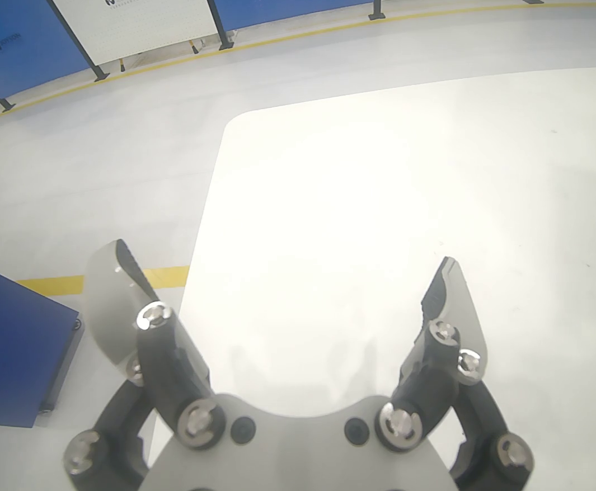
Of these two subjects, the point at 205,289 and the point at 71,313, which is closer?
the point at 205,289

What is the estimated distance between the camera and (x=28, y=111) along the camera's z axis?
3.06 metres

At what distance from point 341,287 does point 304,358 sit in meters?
0.08

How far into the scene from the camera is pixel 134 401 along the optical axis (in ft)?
0.27

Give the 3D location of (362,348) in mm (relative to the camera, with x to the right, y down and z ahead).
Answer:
(61, 96, 249)

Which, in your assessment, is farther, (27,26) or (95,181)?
(27,26)

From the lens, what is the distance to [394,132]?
41.9 cm

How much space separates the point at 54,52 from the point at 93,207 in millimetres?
2795

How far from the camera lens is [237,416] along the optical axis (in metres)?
0.06

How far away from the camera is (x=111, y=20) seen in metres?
2.64

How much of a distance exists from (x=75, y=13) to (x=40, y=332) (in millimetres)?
3451

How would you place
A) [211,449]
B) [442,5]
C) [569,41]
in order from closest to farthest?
1. [211,449]
2. [569,41]
3. [442,5]

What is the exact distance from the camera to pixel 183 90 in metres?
2.39

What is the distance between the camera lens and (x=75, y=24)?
2.64m

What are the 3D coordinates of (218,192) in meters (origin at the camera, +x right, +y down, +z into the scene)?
(-0.121, -0.081, 0.411)

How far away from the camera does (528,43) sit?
181.5cm

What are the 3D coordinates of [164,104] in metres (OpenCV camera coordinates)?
(-1.165, -1.234, 2.306)

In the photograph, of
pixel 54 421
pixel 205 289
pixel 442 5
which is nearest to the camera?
pixel 205 289

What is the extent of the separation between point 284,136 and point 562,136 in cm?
42.2

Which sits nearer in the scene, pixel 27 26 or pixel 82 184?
pixel 82 184

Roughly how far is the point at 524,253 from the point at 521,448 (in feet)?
0.93

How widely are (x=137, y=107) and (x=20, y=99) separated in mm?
2537

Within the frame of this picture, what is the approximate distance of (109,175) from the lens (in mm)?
1838
